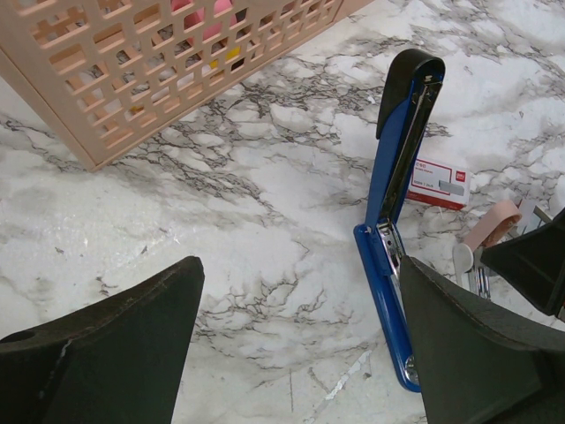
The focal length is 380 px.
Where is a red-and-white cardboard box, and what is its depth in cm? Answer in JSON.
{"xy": [440, 180], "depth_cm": 35.8}
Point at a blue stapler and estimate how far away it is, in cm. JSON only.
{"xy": [418, 68], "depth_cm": 21.7}
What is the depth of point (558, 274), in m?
0.27
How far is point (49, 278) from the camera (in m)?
0.26
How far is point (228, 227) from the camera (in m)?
0.31
